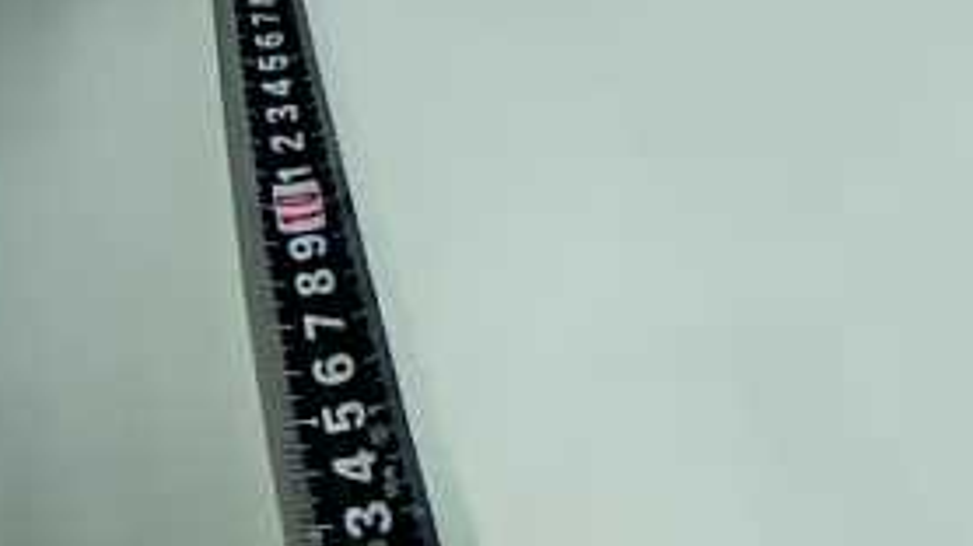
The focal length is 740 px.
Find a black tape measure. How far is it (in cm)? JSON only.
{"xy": [344, 460], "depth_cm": 12.6}
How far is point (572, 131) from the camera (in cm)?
18.7
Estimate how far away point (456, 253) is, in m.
0.168
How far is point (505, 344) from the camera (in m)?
0.155
